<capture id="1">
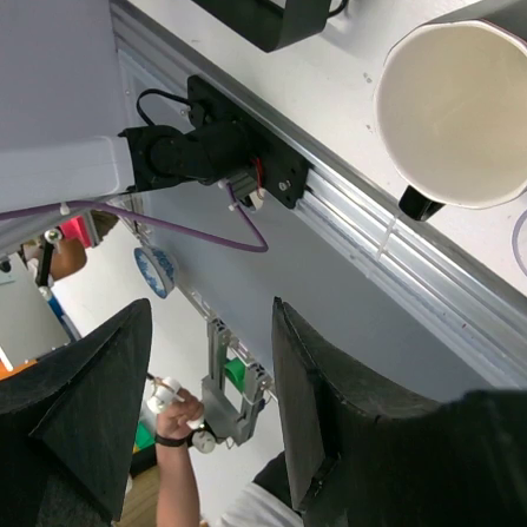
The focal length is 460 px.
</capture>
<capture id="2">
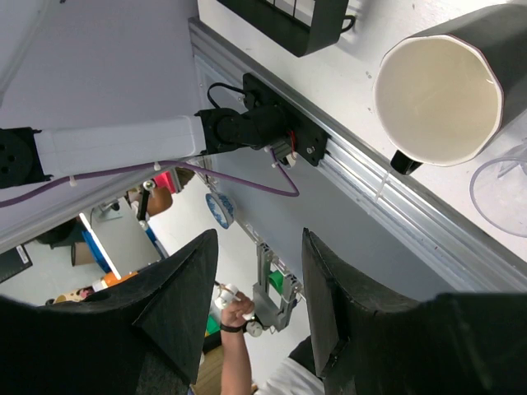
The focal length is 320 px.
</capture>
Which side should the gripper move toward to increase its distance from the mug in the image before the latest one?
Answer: left
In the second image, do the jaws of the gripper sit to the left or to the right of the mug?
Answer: left
